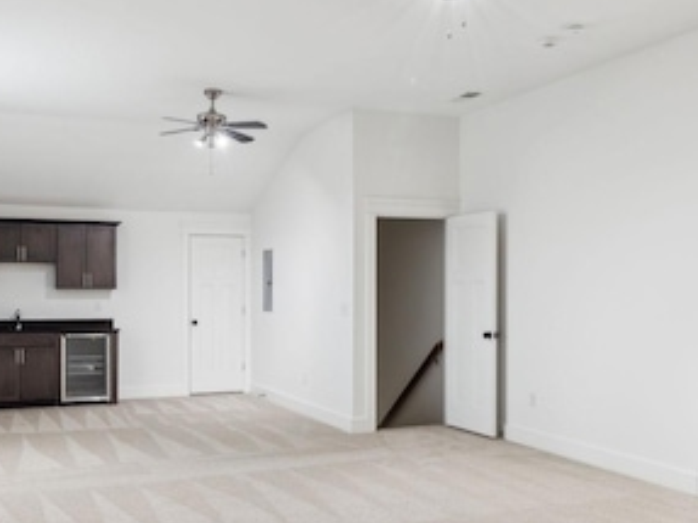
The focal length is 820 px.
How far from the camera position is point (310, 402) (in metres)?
8.56

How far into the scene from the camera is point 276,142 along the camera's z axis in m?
8.85

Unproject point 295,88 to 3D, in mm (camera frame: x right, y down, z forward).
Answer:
(-446, -1439, 6943)

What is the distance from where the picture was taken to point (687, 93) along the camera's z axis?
544 centimetres

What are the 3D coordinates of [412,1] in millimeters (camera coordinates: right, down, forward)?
(372, -1525, 4890)

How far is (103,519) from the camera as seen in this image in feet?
15.6

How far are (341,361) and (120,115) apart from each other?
320 centimetres

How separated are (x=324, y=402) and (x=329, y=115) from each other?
9.27ft

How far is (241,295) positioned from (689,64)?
6598mm

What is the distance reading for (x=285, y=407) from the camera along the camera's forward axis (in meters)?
9.18

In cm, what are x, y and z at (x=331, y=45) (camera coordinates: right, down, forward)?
(-12, -148, 571)

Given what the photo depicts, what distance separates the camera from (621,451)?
19.4 ft

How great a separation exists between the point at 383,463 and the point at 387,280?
3735 millimetres

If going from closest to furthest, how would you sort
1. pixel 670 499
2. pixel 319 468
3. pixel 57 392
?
1. pixel 670 499
2. pixel 319 468
3. pixel 57 392

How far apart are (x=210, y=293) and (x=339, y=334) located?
10.2 feet

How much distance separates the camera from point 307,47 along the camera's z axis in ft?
18.9

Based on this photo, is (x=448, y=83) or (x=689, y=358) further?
(x=448, y=83)

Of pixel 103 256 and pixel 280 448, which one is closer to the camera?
pixel 280 448

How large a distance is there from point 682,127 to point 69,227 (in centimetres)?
692

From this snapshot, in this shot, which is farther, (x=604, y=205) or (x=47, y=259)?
(x=47, y=259)

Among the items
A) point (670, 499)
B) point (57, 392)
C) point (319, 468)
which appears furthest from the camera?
point (57, 392)

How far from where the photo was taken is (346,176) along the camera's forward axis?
771cm

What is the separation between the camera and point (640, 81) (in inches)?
229
